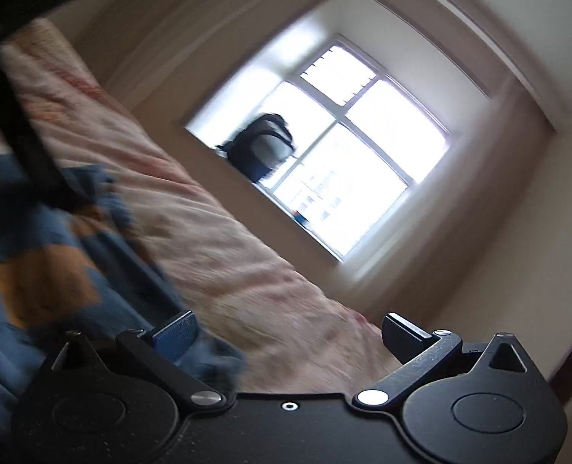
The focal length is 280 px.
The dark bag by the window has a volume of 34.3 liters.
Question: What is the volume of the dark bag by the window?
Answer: 34.3 liters

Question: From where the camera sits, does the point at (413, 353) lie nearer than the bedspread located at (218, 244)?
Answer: Yep.

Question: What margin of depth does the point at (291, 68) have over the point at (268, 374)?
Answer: 6.1 ft more distance.

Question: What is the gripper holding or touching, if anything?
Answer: Possibly the blue fabric; contact isn't clear.

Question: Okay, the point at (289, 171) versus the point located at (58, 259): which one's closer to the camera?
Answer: The point located at (58, 259), I think.

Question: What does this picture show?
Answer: A tilted view from a gripper's camera shows a bed with a patterned cover, some crumpled blue and brown fabric, and a bright window with a dark bag on its sill.

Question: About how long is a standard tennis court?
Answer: A standard tennis court is about 23.8 meters (78 feet) long.

